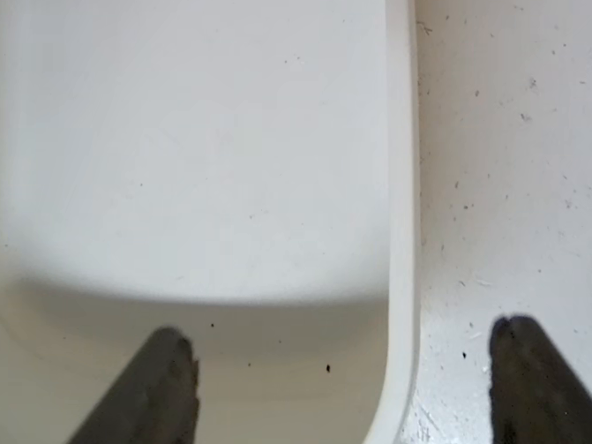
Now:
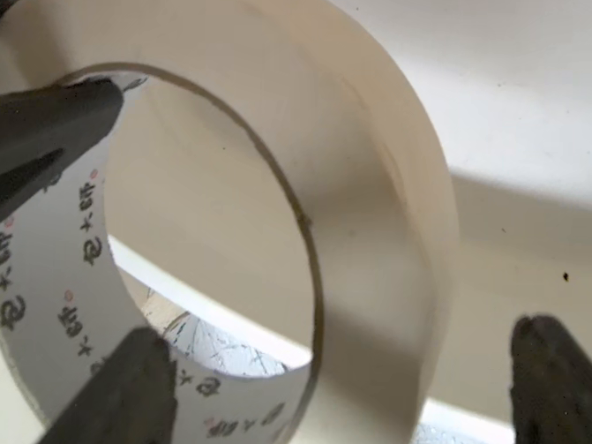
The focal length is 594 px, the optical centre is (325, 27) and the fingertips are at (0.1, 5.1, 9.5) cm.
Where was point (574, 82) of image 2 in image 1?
[300, 198]
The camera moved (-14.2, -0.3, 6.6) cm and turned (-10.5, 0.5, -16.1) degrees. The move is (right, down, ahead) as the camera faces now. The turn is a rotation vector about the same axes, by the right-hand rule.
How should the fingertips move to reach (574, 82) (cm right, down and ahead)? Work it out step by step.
Same point in image 1: (300, 198)
Lens distortion: small
With the camera's turn undone = (300, 198) rotated by (10.5, -0.5, 16.1) degrees = (266, 73)
Shift in x = 266 - 574 = -308 px
Pixels from centre = 266 - 325 = -59 px
Depth = (focal length * move right - pixels from centre * move ahead) / shift = (594 * (-14.2) - (-59) * 6.6) / (-308) = (-8434.8 - (-389.4)) / (-308) = -8045.4 / (-308) = 26.1 cm
Right of the camera = (x - centre x) * depth / focal length = (574 - 325) * 26.1 / 594 = 10.9 cm
Down from the camera = (y - centre y) * depth / focal length = (82 - 27) * 26.1 / 594 = 2.4 cm
From the fingertips = (right, down, depth) - fingertips = (10.9, 2.4, 26.1) - (0.1, 5.1, 9.5) = (10.8, -2.7, 16.6) cm
Between the fingers? no
